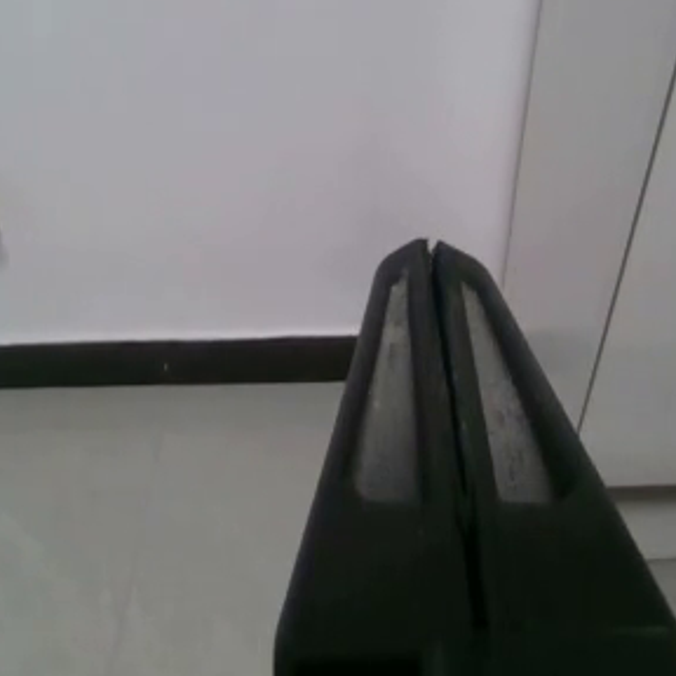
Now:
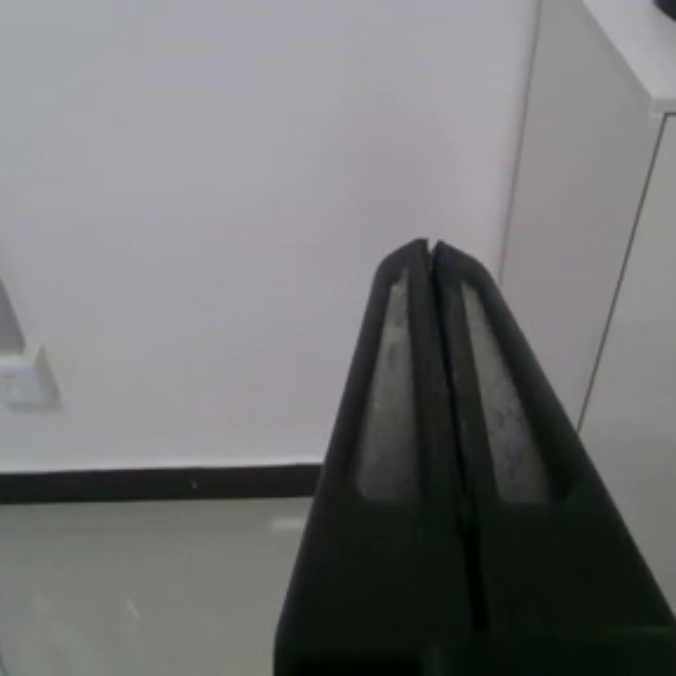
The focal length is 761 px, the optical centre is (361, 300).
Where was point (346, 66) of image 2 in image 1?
out of view
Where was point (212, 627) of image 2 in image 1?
[185, 522]
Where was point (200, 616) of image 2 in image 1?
[171, 509]
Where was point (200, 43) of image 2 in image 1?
out of view
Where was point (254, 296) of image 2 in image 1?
[230, 96]
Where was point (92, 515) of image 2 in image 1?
[46, 402]
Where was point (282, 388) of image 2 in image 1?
[267, 229]
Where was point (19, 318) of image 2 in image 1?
out of view
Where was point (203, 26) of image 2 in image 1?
out of view
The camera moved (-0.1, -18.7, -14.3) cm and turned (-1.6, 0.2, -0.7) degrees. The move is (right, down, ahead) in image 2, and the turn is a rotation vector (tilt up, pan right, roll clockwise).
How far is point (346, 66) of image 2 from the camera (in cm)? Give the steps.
Match in image 1: out of view, so can't triangulate
Estimated depth ~ 63.4 cm
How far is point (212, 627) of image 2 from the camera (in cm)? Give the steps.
Match in image 1: (185, 522)
Lens distortion: small
Corrected for the turn = (185, 522) rotated by (1.6, -0.2, 0.7) degrees = (181, 497)
Disparity in y = 497 - 627 = -130 px
Pixels from centre = 497 - 300 = 197 px
Depth = (focal length * move down - pixels from centre * move ahead) / disparity = (761 * (-18.7) - 197 * (-14.3)) / (-130) = (-14230.7 - (-2817.1)) / (-130) = -11413.6 / (-130) = 87.8 cm
